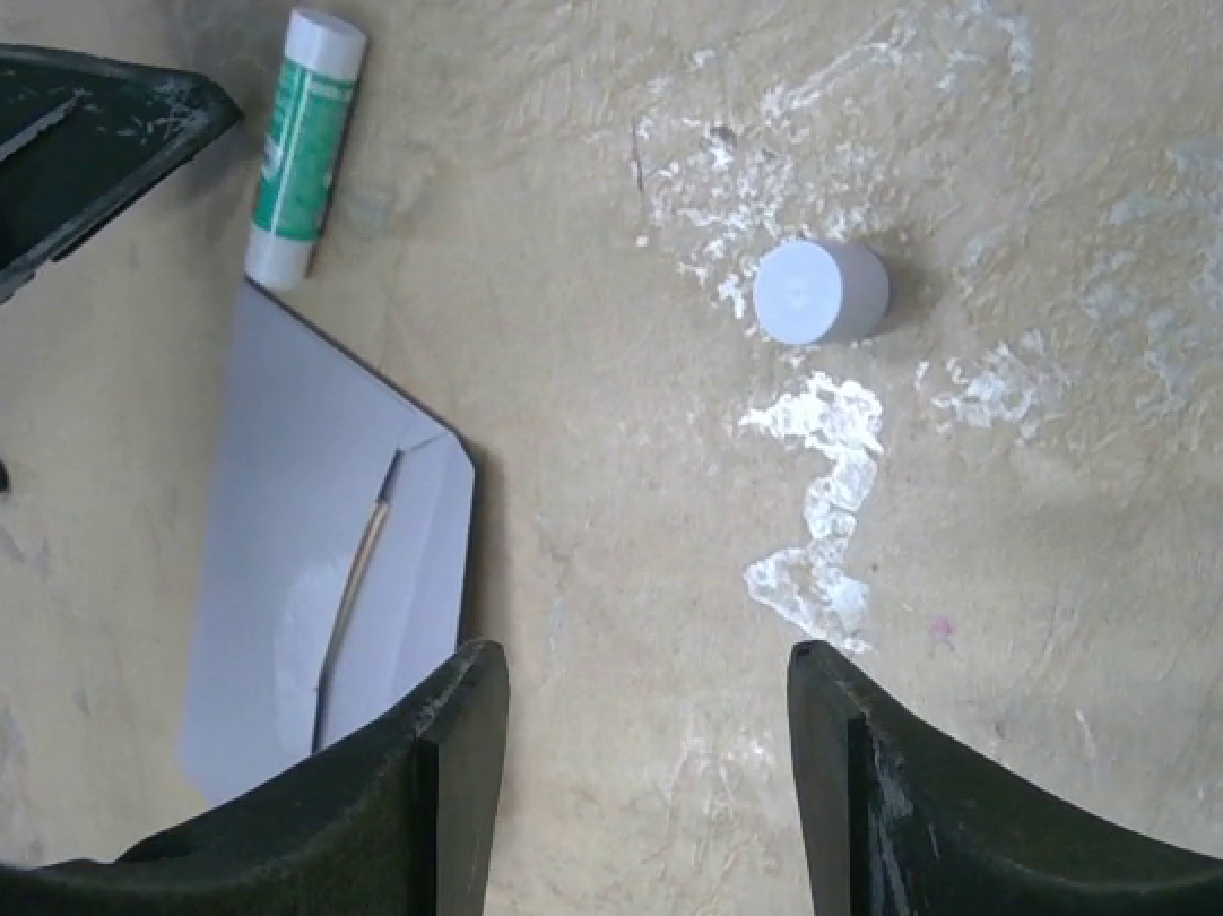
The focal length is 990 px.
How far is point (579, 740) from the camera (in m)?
0.28
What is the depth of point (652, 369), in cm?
23.5
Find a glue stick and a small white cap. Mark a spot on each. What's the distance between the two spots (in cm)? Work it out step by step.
Glue stick: at (324, 50), depth ≈ 26.2 cm
Small white cap: at (821, 288), depth ≈ 18.3 cm
Difference across the image ≈ 14.8 cm
Depth difference = 26.2 - 18.3 = 7.9 cm
Total distance = √(difference across the image² + depth difference²) = √(14.8² + 7.9²) = 16.8 cm
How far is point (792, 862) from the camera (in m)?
0.24
